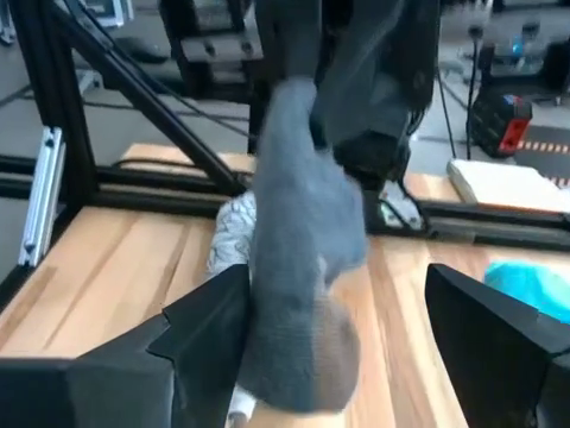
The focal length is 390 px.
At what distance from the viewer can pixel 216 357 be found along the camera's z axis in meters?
0.078

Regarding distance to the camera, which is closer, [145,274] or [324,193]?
[324,193]

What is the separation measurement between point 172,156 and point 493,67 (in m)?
0.506

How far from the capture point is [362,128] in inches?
5.38

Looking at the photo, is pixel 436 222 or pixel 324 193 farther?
pixel 436 222

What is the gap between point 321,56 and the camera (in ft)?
0.447

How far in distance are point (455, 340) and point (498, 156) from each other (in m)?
3.128

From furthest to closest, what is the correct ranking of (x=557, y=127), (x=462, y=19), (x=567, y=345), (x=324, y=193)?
(x=557, y=127)
(x=462, y=19)
(x=324, y=193)
(x=567, y=345)

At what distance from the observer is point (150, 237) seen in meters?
0.467

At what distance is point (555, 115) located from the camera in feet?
11.623

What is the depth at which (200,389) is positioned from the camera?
0.070 m

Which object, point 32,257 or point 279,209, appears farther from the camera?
point 32,257

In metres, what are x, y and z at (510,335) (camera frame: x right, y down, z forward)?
(0.042, 0.022, 0.069)

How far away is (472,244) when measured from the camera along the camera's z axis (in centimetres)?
51.7

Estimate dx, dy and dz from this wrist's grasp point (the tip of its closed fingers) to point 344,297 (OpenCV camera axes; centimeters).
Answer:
(5.2, 7.3, 31.1)

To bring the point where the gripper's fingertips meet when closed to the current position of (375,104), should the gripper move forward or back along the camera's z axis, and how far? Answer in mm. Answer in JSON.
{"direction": "forward", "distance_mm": 36}

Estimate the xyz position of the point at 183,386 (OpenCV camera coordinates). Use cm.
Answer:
(-1.6, 2.8, 6.3)

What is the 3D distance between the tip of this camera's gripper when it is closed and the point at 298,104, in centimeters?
5.3

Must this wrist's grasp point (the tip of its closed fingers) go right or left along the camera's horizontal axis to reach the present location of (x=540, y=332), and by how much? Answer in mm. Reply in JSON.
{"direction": "right", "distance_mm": 30}

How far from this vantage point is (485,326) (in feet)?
0.251

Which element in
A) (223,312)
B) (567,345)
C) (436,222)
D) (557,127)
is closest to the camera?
(567,345)

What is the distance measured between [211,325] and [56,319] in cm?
35.9

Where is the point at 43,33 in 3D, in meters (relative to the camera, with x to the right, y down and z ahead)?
(-0.232, -0.173, 0.375)

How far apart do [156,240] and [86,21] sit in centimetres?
23.8

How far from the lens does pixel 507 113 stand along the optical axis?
264.2cm

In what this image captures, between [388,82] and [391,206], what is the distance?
371 millimetres
